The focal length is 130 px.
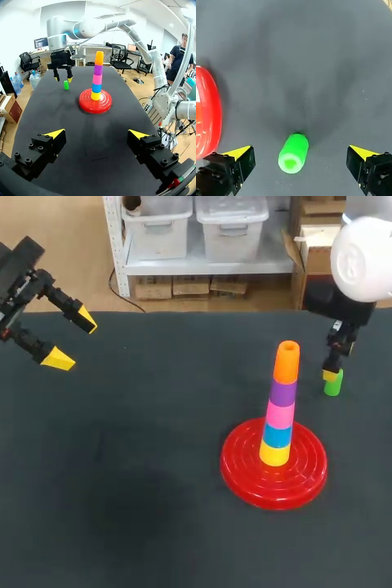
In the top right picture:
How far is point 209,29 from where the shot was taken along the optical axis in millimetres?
193

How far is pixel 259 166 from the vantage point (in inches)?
6.58

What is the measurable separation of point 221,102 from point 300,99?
124 mm

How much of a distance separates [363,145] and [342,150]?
0.098 ft

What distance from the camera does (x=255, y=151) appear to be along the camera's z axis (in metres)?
0.168

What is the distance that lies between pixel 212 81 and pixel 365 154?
0.744ft

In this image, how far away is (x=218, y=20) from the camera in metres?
0.190

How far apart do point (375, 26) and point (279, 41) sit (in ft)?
0.466

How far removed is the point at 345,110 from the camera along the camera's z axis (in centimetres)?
14.8

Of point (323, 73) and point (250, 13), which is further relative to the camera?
point (250, 13)

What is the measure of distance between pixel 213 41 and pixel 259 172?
0.784 ft

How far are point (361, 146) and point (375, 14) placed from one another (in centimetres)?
19.9

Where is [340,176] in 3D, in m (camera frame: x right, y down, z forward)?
(0.062, 0.109, 0.146)

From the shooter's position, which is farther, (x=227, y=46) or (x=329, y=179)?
(x=227, y=46)

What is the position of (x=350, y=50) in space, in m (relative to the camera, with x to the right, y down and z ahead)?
(0.072, -0.063, 0.148)

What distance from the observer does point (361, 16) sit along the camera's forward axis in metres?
0.144

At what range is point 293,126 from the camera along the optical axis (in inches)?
6.27

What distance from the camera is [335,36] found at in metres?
0.151

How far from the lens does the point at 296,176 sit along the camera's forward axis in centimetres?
15.7

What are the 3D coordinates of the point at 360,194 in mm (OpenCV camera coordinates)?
(101, 151, 138)

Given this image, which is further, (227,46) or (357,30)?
(227,46)
